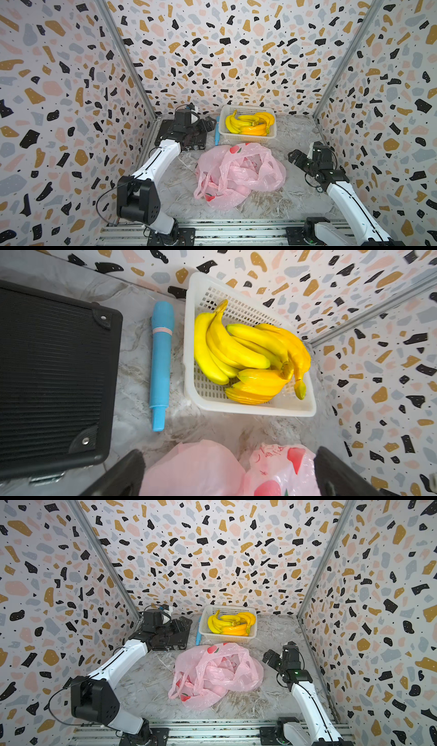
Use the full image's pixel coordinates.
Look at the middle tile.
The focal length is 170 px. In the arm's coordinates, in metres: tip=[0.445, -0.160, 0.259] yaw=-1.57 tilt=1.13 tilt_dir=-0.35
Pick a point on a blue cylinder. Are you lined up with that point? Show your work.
Blue cylinder: pixel (160, 364)
Spot straight below the gripper: (147, 465)
Error right in the image ≈ -0.004 m
Error up in the image ≈ 0.147 m
Image right, in the arm's axes = (cos(yaw), sin(yaw)) = (cos(-1.57), sin(-1.57)) = (0.001, -1.000)
Image up, in the arm's axes = (-sin(yaw), cos(yaw)) = (1.000, 0.001)
Move = error right × image right + error up × image up = -0.004 × (0.001, -1.000) + 0.147 × (1.000, 0.001) = (0.147, 0.004) m
New position = tip + move = (0.445, -0.160) + (0.147, 0.004) = (0.592, -0.156) m
Distance to move = √(0.147² + 0.004²) = 0.147 m
Lined up (within 0.02 m)? 0.147 ≥ 0.02, so no
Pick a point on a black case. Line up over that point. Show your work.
Black case: pixel (48, 372)
Spot straight below the gripper: (147, 465)
Error right in the image ≈ -0.128 m
Error up in the image ≈ 0.084 m
Image right, in the arm's axes = (cos(yaw), sin(yaw)) = (cos(-1.57), sin(-1.57)) = (0.001, -1.000)
Image up, in the arm's axes = (-sin(yaw), cos(yaw)) = (1.000, 0.001)
Move = error right × image right + error up × image up = -0.128 × (0.001, -1.000) + 0.084 × (1.000, 0.001) = (0.084, 0.128) m
New position = tip + move = (0.445, -0.160) + (0.084, 0.128) = (0.529, -0.032) m
Distance to move = √(0.084² + 0.128²) = 0.153 m
Lined up before the move (within 0.02 m)? 0.153 ≥ 0.02, so no
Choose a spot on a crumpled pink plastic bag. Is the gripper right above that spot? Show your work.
Crumpled pink plastic bag: pixel (212, 473)
Spot straight below the gripper: (147, 465)
Error right in the image ≈ 0.090 m
Error up in the image ≈ -0.009 m
Image right, in the arm's axes = (cos(yaw), sin(yaw)) = (cos(-1.57), sin(-1.57)) = (0.001, -1.000)
Image up, in the arm's axes = (-sin(yaw), cos(yaw)) = (1.000, 0.001)
Move = error right × image right + error up × image up = 0.090 × (0.001, -1.000) + (-0.009) × (1.000, 0.001) = (-0.009, -0.090) m
New position = tip + move = (0.445, -0.160) + (-0.009, -0.090) = (0.436, -0.250) m
Distance to move = √((-0.009)² + (-0.090)²) = 0.090 m
Lined up (within 0.02 m)? 0.090 ≥ 0.02, so no
